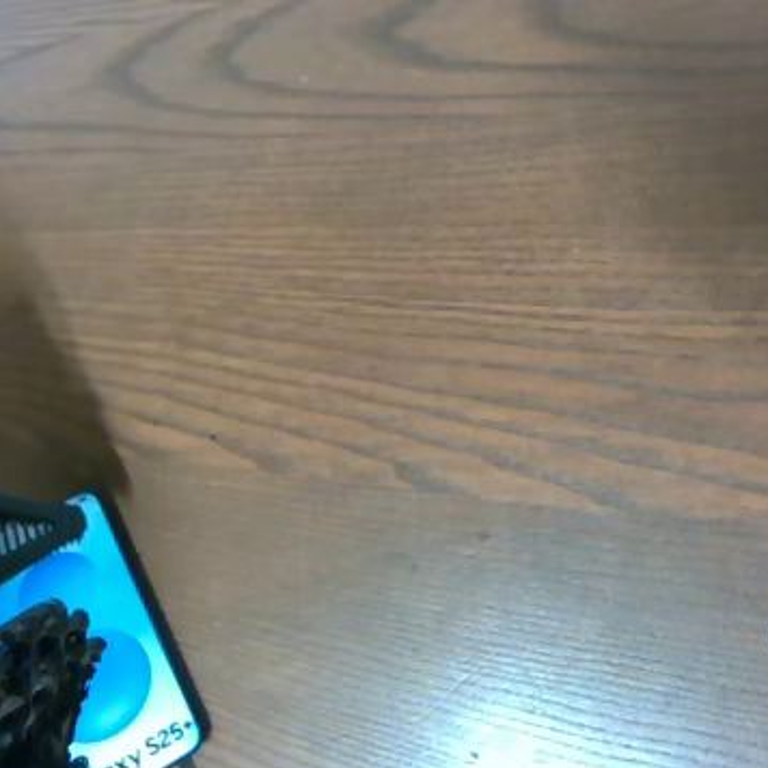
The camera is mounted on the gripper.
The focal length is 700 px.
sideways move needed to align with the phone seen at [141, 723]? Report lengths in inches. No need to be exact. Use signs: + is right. -5
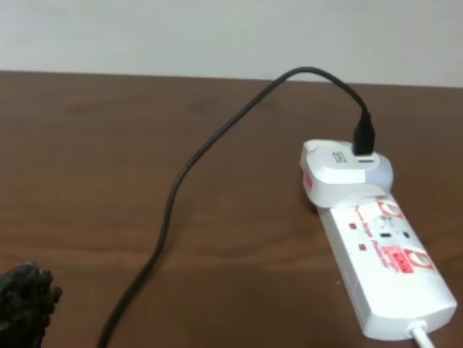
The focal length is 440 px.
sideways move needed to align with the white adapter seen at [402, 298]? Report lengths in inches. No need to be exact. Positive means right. 4
